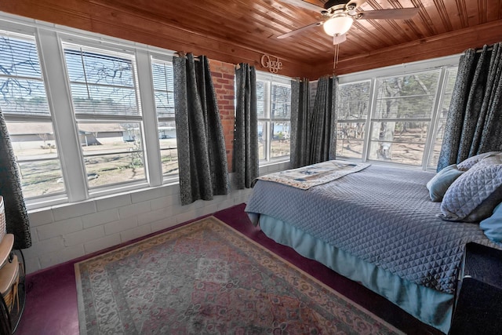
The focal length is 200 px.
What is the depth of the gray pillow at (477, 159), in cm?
166.9
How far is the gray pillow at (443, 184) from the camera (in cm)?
146.6
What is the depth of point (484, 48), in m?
2.14
